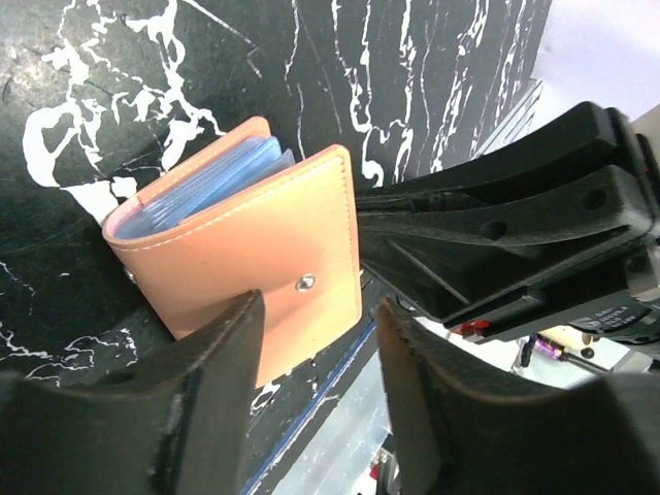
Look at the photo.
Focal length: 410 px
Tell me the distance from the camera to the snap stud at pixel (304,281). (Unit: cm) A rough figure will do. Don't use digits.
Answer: sixteen centimetres
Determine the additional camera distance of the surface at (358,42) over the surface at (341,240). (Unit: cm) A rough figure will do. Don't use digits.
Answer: three centimetres
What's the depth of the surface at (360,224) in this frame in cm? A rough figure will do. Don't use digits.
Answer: seventeen centimetres
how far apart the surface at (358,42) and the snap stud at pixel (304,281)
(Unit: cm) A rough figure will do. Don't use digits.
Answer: twelve centimetres
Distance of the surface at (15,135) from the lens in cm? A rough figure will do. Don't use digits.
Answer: nine centimetres
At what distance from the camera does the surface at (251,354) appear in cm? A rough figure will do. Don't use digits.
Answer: thirteen centimetres
